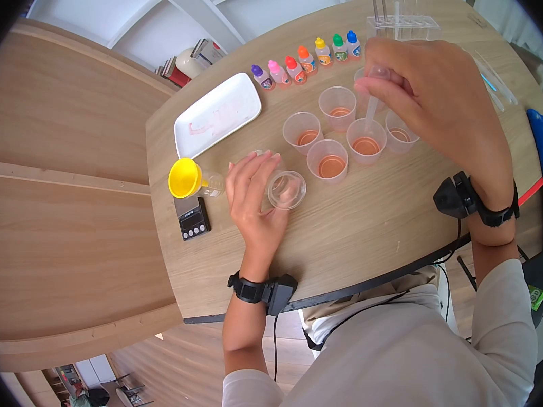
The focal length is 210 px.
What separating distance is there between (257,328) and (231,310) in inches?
2.16

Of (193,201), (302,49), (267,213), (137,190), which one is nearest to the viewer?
(267,213)

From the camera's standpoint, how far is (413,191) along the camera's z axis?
0.261 meters

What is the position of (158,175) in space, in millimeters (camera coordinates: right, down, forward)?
(-287, -72, 473)

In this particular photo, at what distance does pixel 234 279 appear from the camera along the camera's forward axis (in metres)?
0.293

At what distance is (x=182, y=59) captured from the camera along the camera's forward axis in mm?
1092

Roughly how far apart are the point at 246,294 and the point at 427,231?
288 millimetres

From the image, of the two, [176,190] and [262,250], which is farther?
[176,190]

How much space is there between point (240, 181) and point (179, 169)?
0.435 ft

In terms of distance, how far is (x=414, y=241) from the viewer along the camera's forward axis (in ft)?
0.835

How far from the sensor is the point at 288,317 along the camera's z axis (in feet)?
2.972

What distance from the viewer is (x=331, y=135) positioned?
1.059 feet

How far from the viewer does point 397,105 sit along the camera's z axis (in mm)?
105

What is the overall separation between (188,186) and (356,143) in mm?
271

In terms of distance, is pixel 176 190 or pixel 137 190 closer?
pixel 176 190

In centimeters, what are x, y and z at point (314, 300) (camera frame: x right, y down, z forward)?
(7.0, 15.6, 30.6)

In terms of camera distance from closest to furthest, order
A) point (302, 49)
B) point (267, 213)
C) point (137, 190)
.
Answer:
point (267, 213)
point (302, 49)
point (137, 190)

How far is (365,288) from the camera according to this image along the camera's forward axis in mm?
280

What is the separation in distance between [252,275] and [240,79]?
0.374 m

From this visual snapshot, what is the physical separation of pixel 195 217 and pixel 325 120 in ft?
0.984

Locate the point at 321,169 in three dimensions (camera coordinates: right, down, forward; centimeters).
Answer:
(7.8, -5.3, 31.7)

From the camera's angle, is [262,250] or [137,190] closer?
[262,250]

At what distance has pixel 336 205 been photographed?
1.013ft
